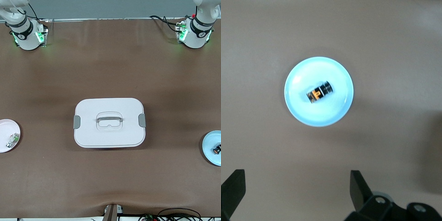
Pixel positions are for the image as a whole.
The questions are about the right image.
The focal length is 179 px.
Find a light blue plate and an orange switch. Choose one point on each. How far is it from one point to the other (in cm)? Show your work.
Light blue plate: at (298, 103), depth ≈ 49.7 cm
Orange switch: at (319, 92), depth ≈ 46.2 cm
Offset across the image ≈ 6.4 cm
Depth offset = 49.7 - 46.2 = 3.5 cm
Distance = √(offset across the image² + depth offset²) = √(6.4² + 3.5²) = 7.3 cm
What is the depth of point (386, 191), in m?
0.546
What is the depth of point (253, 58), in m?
0.484
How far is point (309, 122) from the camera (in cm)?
49.9
